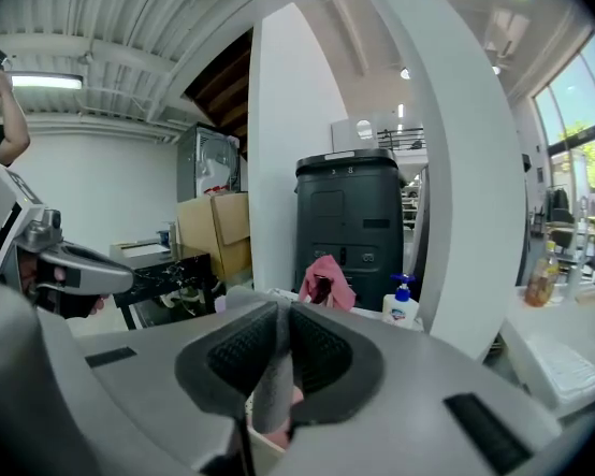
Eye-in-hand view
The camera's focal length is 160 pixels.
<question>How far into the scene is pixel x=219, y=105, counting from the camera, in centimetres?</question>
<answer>161.9 cm</answer>
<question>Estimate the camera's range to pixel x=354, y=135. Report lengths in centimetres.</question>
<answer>168.5 cm</answer>
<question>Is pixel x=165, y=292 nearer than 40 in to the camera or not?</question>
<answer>Yes</answer>
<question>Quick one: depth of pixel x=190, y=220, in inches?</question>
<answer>34.9 in</answer>
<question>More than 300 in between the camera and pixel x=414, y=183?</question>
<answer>No</answer>
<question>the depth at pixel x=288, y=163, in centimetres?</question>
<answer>103.5 cm</answer>
